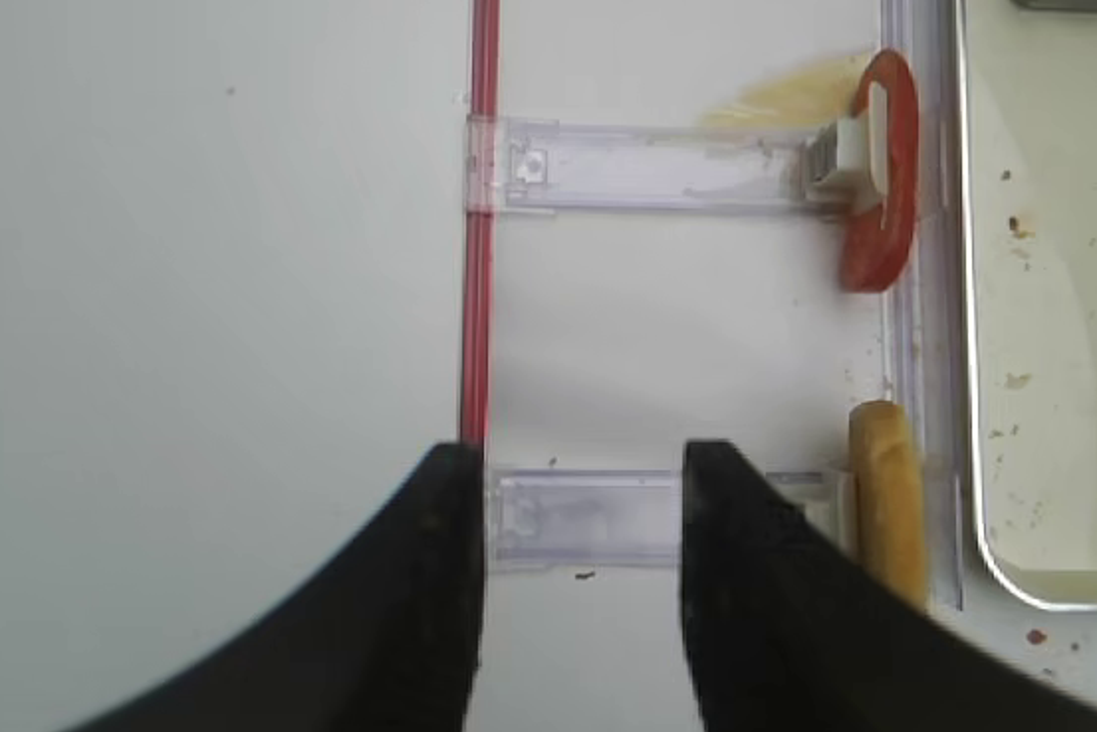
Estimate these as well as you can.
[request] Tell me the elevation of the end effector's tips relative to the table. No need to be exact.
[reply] About 252mm.
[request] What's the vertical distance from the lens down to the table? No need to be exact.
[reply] About 375mm.
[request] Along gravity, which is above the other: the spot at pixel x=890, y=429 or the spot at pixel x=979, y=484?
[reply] The spot at pixel x=890, y=429.
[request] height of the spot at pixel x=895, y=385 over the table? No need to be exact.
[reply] About 0mm.
